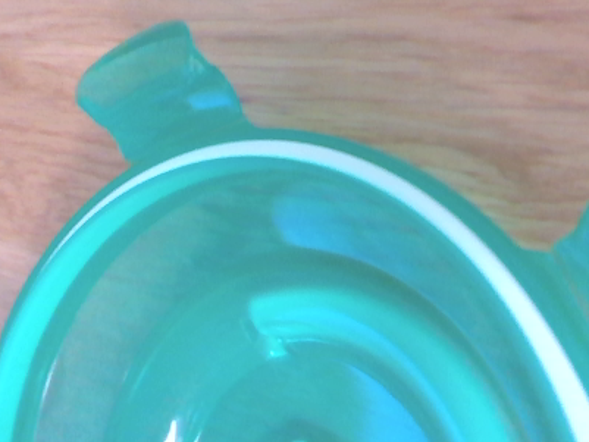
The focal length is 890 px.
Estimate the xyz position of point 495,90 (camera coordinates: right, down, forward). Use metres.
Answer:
(0.039, -0.025, 0.168)

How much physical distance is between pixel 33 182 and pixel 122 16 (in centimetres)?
5.3

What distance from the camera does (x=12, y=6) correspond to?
0.247 metres

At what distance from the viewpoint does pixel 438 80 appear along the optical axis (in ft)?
0.575

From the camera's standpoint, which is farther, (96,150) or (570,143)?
(96,150)

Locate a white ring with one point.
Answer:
[460, 238]

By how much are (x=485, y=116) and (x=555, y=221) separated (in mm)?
24

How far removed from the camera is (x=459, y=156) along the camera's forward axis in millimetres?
174

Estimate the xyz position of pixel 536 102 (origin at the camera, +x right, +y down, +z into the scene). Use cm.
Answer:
(4.5, -2.2, 16.4)

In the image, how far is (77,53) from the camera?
0.765 ft

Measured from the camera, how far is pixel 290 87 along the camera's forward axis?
196mm

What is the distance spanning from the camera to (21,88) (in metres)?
0.246

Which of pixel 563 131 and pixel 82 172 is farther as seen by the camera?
pixel 82 172

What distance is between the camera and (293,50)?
0.639 ft

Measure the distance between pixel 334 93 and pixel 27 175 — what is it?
10.0 centimetres

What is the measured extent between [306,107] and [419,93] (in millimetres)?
28

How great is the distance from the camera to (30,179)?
0.246 m

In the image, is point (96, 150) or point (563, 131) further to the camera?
point (96, 150)
